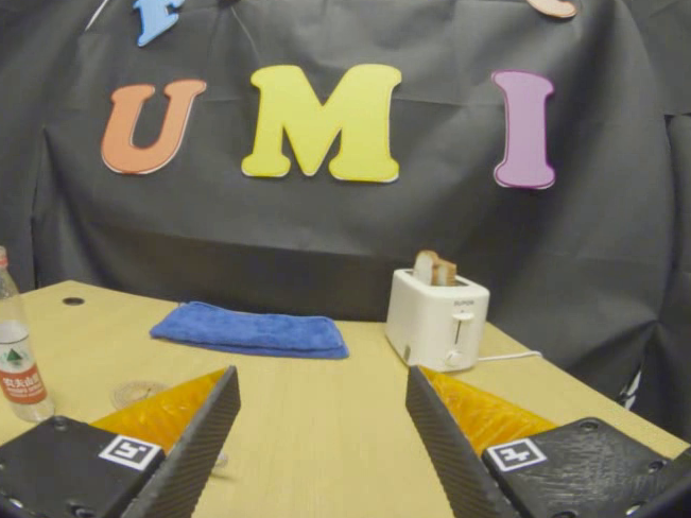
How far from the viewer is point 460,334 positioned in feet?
1.646

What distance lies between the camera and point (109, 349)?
0.471 metres

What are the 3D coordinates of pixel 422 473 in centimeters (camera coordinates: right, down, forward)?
(8.2, 25.6, 28.3)

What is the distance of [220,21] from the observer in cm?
70.0

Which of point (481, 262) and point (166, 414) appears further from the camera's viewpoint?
point (481, 262)

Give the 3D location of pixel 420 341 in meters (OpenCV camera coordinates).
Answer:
(0.119, 0.149, 0.521)

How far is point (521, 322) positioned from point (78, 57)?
163.4 cm

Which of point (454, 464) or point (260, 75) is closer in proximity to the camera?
point (454, 464)

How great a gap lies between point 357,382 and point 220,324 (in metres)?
0.305

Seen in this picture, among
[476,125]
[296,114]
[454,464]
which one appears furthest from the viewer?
[296,114]

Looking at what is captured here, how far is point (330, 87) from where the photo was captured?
2.245 ft

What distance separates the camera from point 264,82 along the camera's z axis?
69.9 centimetres

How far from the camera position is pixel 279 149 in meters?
0.713

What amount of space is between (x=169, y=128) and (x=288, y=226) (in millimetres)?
434

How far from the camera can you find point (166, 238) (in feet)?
2.410

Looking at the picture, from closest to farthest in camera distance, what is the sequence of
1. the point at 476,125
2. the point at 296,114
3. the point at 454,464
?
the point at 454,464 → the point at 476,125 → the point at 296,114

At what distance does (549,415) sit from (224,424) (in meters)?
0.439

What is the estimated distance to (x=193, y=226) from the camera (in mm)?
731

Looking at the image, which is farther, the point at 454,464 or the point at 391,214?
the point at 391,214

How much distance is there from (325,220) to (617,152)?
0.705 metres

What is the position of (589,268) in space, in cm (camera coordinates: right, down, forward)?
(54.6, 4.1, 62.7)

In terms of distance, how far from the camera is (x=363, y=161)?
2.269ft

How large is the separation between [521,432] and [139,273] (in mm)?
897
